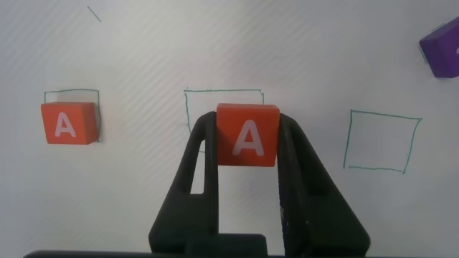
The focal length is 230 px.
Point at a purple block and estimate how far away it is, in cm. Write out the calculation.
Pixel: (441, 49)
Edge pixels: (439, 27), (439, 77)
Span in pixels = 77 - 27 = 50 px
Actual span: about 3.3 cm
Distance from the camera = focal length * actual span / span in pixels = 230 * 3.3 / 50 = 15.2 cm
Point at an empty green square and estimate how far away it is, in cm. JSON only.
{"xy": [224, 93], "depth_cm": 17.1}
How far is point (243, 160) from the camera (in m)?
0.117
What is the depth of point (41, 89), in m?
0.174
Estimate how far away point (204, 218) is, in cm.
7.0
